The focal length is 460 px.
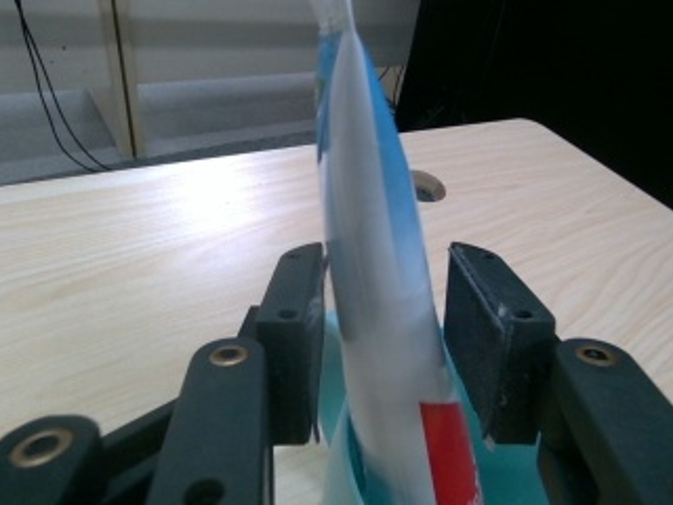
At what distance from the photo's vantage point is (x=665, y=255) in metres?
0.404

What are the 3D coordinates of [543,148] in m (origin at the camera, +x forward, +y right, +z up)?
(0.517, 0.237, 0.119)

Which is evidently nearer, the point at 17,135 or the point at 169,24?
the point at 169,24

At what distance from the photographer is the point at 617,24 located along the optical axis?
1.050m

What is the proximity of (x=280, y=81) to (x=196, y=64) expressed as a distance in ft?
2.338

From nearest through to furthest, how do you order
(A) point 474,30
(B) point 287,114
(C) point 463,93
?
(A) point 474,30 → (C) point 463,93 → (B) point 287,114

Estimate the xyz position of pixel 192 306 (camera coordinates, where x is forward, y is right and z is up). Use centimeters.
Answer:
(26.9, -8.5, -3.2)

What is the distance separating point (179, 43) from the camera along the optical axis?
4.251 feet

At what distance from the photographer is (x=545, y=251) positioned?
374 mm

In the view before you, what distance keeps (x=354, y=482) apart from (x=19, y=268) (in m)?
0.261

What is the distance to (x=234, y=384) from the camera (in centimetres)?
6.4

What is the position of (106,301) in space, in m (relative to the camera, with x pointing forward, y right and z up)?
(0.261, -0.131, -0.028)

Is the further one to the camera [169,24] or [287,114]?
[287,114]

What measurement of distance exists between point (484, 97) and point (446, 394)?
1.549 metres

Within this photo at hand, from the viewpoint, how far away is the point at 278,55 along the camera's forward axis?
1.499 m

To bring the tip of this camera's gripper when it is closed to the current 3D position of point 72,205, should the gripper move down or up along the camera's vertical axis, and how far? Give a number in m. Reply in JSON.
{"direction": "up", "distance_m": 0.040}

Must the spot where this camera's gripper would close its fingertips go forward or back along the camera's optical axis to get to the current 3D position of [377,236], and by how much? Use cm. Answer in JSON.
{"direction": "back", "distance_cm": 3.6}

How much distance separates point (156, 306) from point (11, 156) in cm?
136.5

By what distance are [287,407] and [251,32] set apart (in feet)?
4.953

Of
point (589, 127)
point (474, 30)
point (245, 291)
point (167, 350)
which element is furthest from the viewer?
point (474, 30)

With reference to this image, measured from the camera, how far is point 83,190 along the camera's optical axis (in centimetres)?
32.6

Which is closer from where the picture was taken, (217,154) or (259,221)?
(259,221)

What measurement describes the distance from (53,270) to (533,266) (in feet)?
1.094

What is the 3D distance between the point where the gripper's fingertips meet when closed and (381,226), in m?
0.038

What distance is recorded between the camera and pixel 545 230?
1.307 ft

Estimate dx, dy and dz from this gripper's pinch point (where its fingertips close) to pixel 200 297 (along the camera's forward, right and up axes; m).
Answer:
(0.161, -0.092, -0.020)

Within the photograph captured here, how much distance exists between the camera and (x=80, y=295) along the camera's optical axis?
0.261m
